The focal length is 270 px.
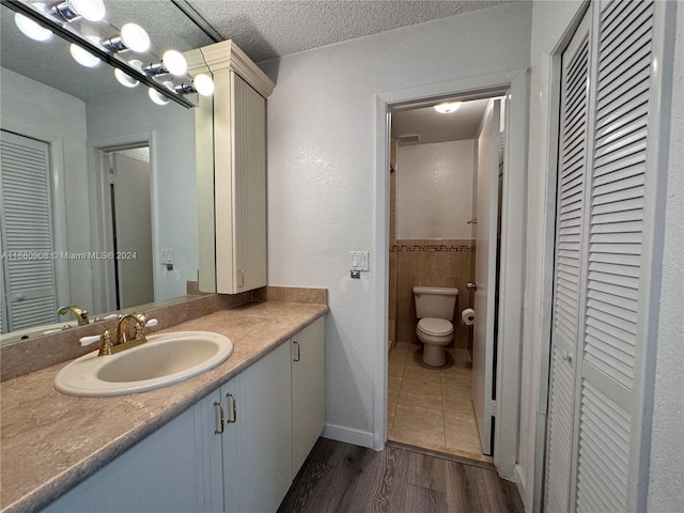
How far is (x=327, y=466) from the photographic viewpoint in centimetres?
146

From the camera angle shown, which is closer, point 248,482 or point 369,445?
point 248,482

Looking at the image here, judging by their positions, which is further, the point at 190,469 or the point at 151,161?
the point at 151,161

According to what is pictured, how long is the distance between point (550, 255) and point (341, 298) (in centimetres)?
103

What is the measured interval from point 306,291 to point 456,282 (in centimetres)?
206

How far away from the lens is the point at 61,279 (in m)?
0.92

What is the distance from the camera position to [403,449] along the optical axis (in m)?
1.58

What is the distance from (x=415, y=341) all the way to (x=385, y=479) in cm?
194

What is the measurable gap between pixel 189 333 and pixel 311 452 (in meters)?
1.02

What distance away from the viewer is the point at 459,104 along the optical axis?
217cm

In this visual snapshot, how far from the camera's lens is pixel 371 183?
152 centimetres

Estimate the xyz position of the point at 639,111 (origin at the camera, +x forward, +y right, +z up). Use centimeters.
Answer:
(59, 65, 32)

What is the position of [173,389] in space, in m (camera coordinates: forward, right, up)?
(0.72, -0.45, -0.35)

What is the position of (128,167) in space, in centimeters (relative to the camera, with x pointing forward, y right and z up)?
(115, -91, 38)

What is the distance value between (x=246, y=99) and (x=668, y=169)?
5.49ft

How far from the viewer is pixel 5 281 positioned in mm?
802

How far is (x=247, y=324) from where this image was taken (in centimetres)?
129

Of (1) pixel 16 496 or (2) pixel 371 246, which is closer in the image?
(1) pixel 16 496

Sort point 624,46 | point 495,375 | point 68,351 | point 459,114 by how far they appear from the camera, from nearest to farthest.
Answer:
point 624,46 → point 68,351 → point 495,375 → point 459,114

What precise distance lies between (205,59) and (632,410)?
207cm

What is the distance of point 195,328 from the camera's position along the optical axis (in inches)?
49.2

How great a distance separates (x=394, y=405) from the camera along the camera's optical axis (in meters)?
2.00

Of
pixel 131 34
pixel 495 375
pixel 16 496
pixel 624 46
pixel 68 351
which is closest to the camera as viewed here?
pixel 16 496
